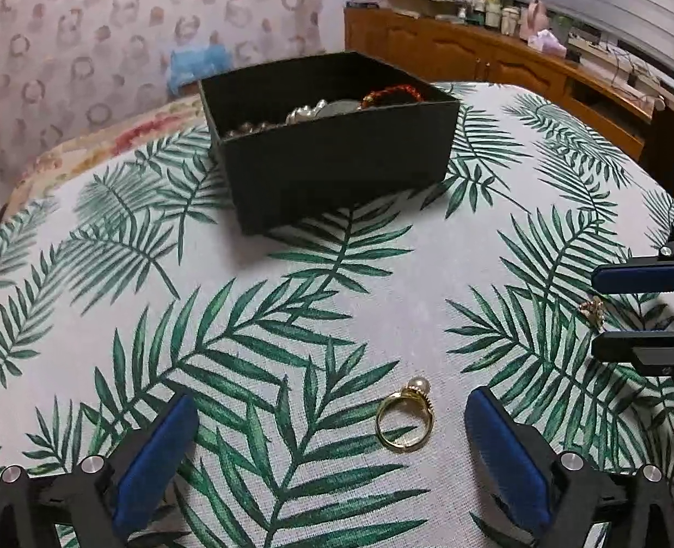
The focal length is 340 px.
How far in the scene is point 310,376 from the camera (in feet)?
0.399

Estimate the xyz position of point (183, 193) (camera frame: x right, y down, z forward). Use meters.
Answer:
(-0.100, -0.054, 0.199)

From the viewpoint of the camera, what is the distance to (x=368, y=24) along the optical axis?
1.625 meters

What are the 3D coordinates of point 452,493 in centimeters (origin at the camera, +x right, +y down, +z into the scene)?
(4.0, 7.4, 9.1)

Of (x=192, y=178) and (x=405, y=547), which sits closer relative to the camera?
(x=405, y=547)

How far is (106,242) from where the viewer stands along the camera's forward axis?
6.85 inches

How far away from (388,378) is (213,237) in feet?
0.381

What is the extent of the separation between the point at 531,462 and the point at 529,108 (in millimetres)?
400

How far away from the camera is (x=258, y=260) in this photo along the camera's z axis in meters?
0.159

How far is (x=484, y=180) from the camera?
0.672ft

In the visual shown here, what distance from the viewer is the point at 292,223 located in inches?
6.90

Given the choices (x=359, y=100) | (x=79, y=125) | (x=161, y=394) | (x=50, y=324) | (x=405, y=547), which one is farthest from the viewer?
(x=79, y=125)

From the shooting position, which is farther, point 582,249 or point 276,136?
point 582,249

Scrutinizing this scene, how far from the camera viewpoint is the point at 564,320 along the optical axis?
5.31 inches

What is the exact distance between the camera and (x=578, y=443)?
9.7 centimetres

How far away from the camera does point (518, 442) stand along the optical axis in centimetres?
7.4

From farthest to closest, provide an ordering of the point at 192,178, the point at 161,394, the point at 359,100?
the point at 359,100, the point at 192,178, the point at 161,394

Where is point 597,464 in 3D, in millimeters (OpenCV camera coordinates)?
(108, 75, 89)

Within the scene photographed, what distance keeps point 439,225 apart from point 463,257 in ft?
0.080

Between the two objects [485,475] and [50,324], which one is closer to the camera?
[485,475]

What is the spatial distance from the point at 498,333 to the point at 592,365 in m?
0.053

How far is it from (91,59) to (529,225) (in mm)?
2101

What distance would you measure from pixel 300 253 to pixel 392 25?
1.952 m
